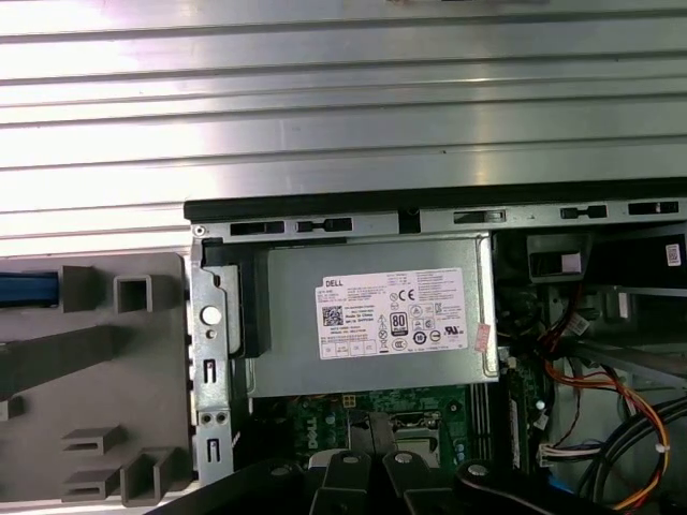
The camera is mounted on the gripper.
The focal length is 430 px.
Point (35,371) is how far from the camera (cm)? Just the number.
26.9
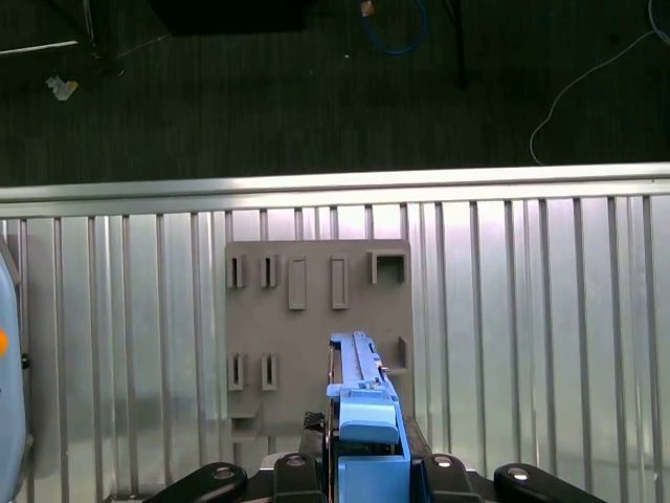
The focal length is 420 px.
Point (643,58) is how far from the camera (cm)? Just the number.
131.1
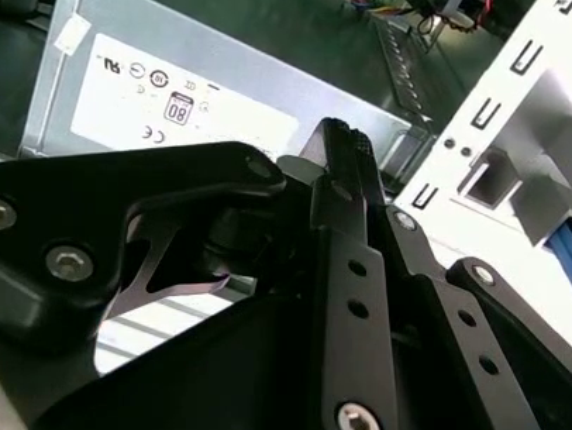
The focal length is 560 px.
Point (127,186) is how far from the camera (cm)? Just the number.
9.2
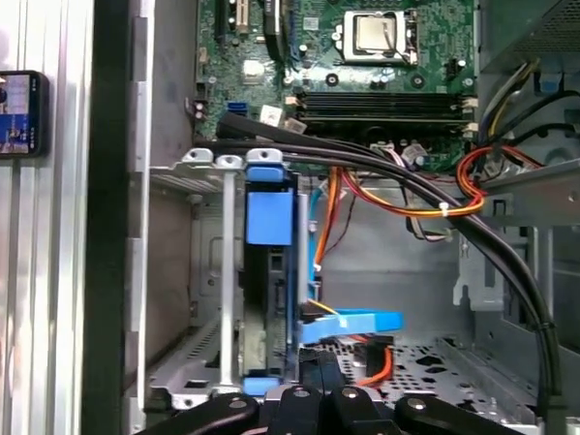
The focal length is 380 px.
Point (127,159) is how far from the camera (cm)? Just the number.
18.0
